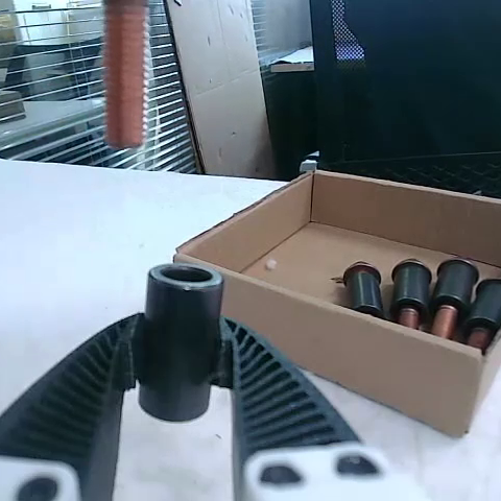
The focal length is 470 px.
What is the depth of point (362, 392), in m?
0.216
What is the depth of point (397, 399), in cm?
20.5
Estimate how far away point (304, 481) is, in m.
0.073
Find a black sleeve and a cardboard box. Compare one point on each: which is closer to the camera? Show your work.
Black sleeve: at (182, 304), depth: about 11.6 cm
Cardboard box: at (275, 293), depth: about 22.8 cm
Comparison: 11.6 < 22.8
Answer: black sleeve
